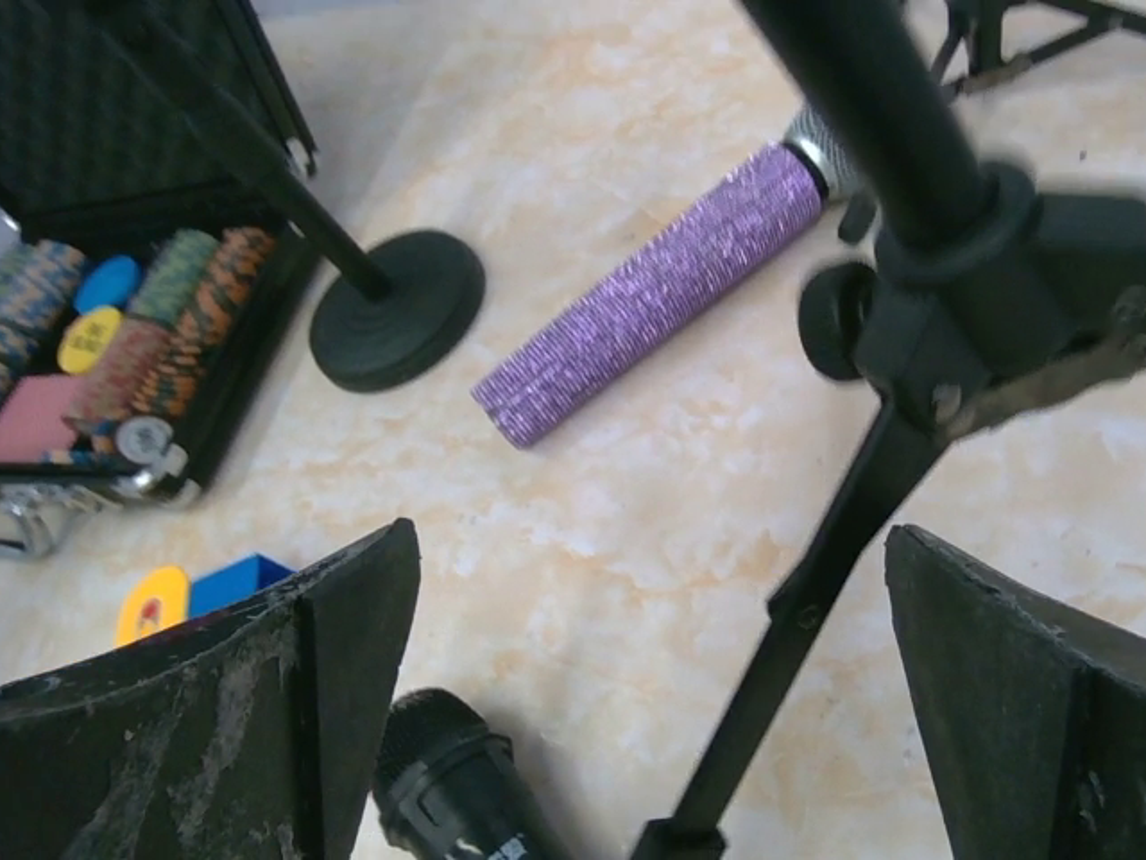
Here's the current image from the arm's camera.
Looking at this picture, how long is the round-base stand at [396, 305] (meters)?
0.107
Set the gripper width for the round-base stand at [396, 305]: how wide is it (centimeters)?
7.4
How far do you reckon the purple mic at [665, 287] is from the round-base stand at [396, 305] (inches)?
6.6
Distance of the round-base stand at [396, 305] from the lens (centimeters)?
42.8
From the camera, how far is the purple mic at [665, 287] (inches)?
13.9
